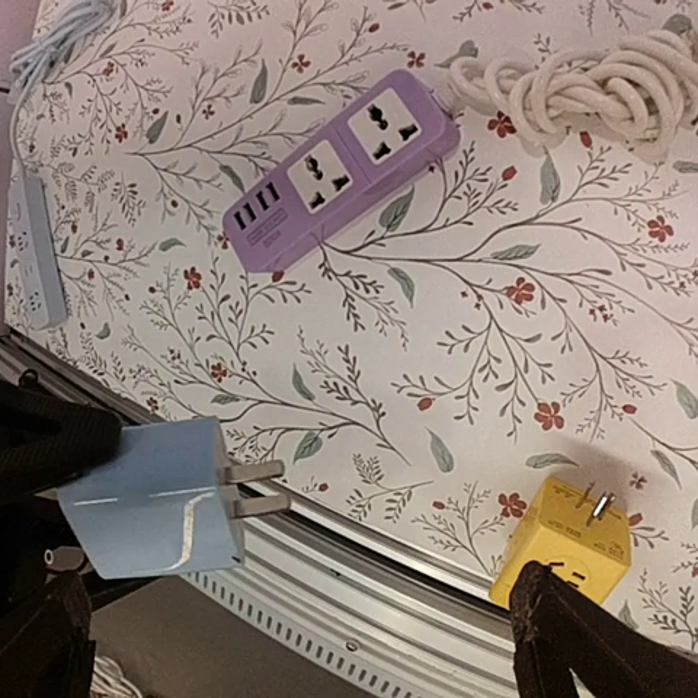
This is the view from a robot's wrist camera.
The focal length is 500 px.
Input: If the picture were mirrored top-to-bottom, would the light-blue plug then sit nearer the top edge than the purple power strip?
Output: yes
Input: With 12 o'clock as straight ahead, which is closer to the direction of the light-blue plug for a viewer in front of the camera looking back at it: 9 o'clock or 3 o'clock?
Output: 3 o'clock
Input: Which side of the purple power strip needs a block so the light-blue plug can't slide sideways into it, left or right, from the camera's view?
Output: left
